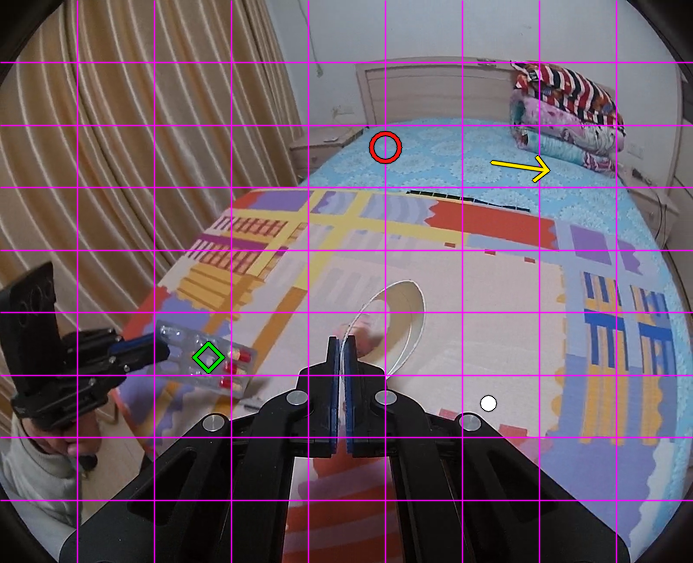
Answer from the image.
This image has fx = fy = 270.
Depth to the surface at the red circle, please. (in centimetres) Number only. 128.8
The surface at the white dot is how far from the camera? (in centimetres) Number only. 17.9
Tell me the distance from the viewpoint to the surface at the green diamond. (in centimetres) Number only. 20.1
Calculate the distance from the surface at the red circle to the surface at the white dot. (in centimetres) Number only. 138.6
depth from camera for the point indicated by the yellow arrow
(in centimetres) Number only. 85.4
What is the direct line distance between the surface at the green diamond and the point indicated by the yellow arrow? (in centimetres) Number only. 133.0
